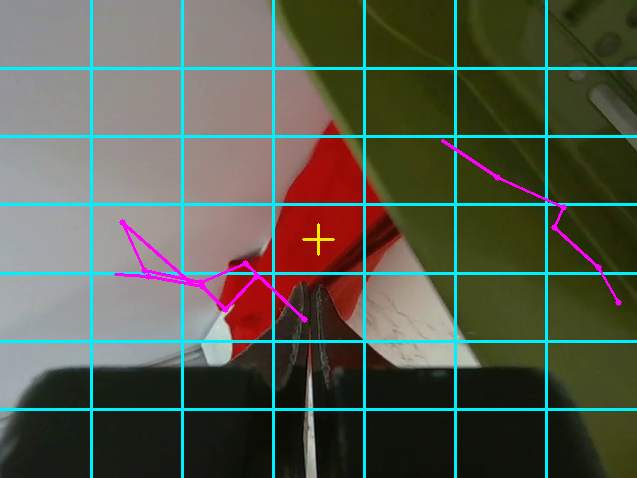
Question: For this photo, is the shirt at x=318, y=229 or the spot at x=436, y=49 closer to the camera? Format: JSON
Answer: {"value": "spot at x=436, y=49"}

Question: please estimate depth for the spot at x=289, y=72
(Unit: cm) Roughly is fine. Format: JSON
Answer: {"value_cm": 31}

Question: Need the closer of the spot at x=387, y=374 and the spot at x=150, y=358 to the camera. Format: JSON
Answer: {"value": "spot at x=387, y=374"}

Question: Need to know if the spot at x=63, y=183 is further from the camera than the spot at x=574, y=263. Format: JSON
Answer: {"value": true}

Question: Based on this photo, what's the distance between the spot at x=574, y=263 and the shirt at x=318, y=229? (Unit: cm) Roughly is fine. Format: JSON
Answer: {"value_cm": 31}

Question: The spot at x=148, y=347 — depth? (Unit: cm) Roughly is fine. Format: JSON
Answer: {"value_cm": 80}

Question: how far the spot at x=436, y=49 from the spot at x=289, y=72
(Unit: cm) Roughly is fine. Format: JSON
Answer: {"value_cm": 14}

